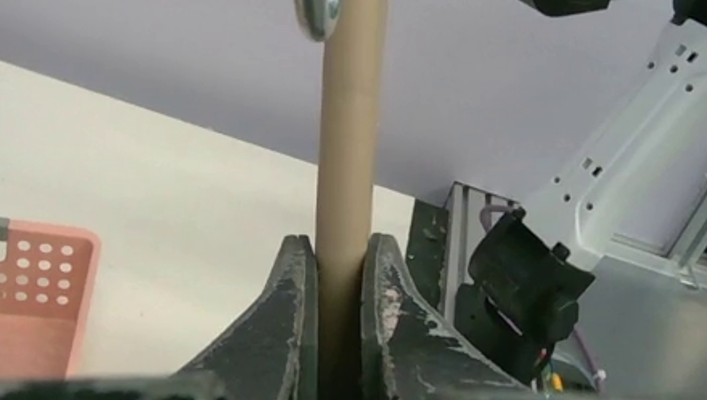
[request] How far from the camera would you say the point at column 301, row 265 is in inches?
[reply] 4.8
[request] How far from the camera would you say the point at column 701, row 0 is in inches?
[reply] 18.4
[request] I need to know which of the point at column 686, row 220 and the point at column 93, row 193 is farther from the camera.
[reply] point at column 686, row 220
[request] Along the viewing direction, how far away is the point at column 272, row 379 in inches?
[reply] 3.0
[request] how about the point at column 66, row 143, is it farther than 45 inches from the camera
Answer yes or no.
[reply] No.
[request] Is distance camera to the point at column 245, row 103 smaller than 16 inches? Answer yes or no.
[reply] No.
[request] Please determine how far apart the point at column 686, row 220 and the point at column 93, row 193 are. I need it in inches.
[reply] 27.2
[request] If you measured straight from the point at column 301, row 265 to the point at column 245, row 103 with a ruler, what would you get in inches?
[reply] 31.0
